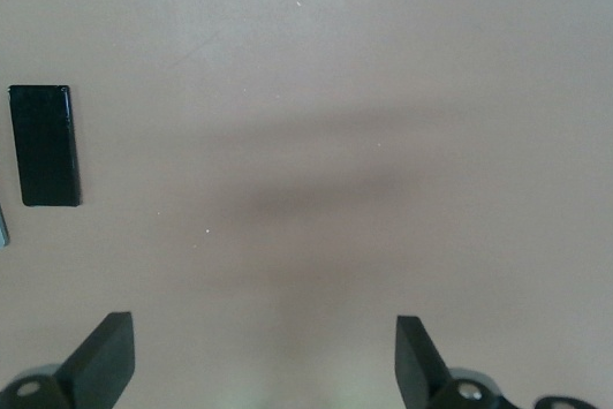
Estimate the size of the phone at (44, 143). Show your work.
True size ≈ 15.7 cm
Edge pixels: (38, 85), (51, 205)
Apparent size = √((51 - 38)² + (205 - 85)²) = 121 px
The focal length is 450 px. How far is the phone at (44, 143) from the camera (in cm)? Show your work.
Depth = focal length × true size / apparent size = 450 × 15.7 / 121 = 58.4 cm
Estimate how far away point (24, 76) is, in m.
0.550
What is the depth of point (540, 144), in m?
0.587
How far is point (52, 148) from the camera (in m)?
0.568
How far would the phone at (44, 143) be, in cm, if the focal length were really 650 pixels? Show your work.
Depth = focal length × true size / apparent size = 650 × 15.7 / 121 = 84.3 cm
